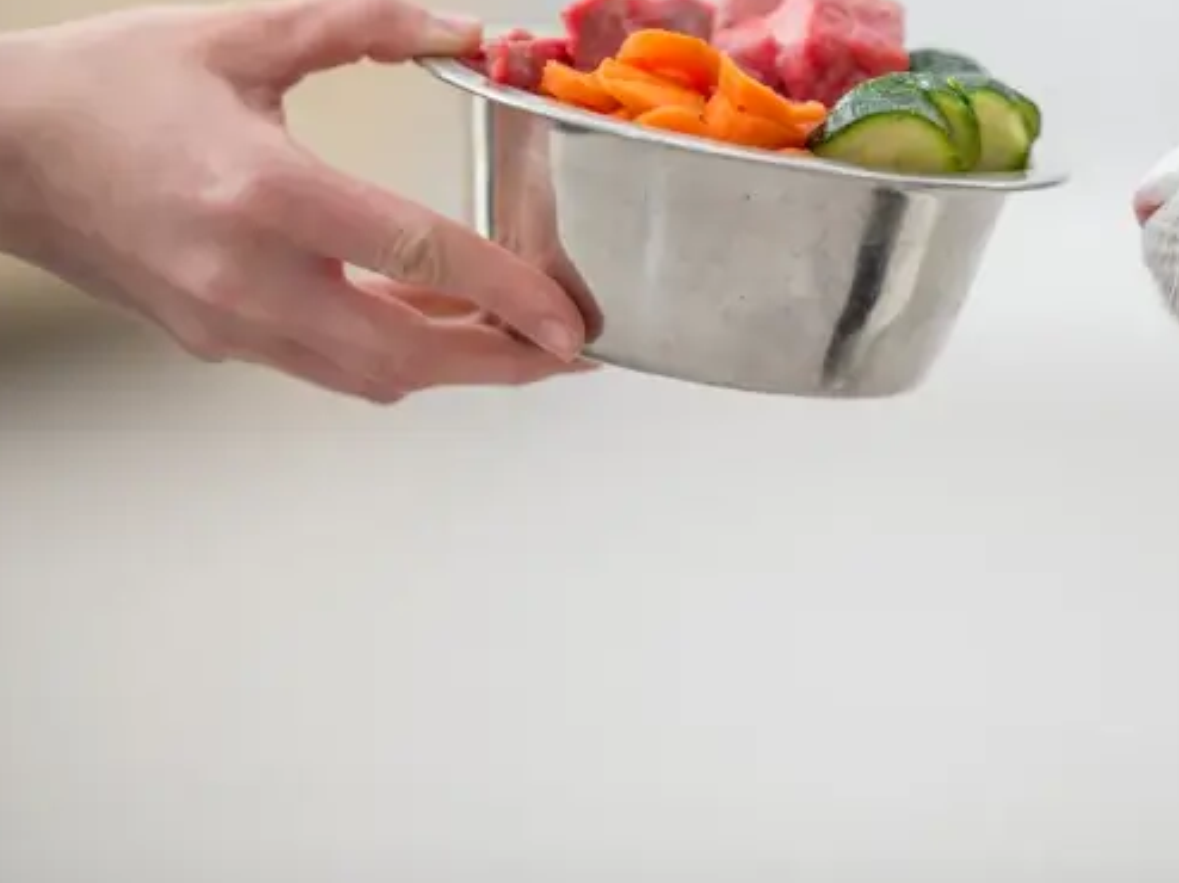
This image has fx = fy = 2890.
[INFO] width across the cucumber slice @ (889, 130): 2.8 cm
